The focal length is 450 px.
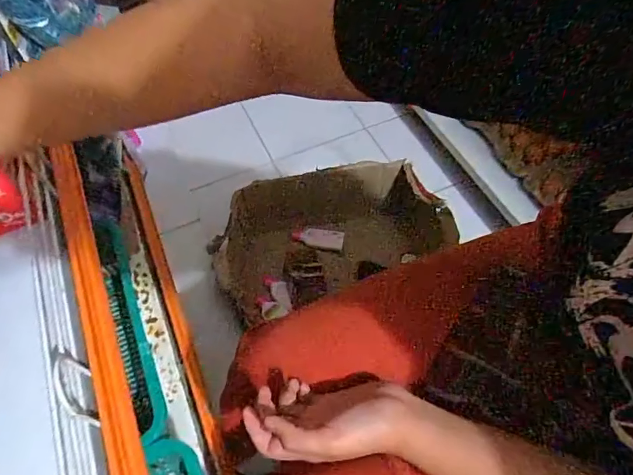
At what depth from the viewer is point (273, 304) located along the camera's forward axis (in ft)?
3.308

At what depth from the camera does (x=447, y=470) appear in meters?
0.345

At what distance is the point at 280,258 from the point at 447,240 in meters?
0.372

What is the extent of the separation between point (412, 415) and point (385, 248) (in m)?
0.677

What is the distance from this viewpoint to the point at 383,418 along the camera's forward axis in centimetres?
35.8

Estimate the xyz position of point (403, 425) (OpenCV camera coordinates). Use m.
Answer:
(0.069, 0.148, 0.356)

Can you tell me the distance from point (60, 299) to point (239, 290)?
62.9 cm

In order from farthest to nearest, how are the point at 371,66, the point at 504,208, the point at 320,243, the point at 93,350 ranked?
the point at 320,243
the point at 504,208
the point at 93,350
the point at 371,66

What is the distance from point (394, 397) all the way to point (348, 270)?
0.649 metres

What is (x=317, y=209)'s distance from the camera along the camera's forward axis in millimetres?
1007

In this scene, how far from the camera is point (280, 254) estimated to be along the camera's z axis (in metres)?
1.007

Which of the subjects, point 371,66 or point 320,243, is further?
point 320,243

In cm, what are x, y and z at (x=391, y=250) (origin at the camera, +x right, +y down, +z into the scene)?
(16.9, 3.0, 102.0)

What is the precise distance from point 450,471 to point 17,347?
14.17 inches

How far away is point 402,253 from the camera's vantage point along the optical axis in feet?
3.347

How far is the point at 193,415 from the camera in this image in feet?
1.866

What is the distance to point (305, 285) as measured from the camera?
982 mm

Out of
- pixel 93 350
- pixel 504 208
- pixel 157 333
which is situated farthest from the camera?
pixel 504 208

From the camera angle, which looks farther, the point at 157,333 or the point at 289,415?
the point at 157,333

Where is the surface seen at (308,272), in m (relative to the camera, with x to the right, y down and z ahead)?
(-0.018, 0.078, 0.991)

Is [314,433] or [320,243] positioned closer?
[314,433]

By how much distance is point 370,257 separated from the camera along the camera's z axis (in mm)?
1023

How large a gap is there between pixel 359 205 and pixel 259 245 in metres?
0.242
